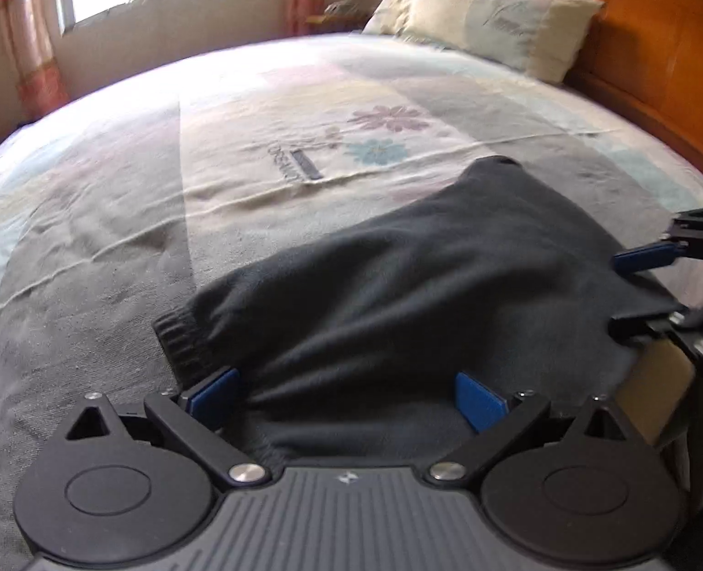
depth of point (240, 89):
60.5 centimeters.
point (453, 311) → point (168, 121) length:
57.7 centimeters.
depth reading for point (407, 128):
42.4 centimeters.
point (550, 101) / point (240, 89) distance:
72.9 centimeters.
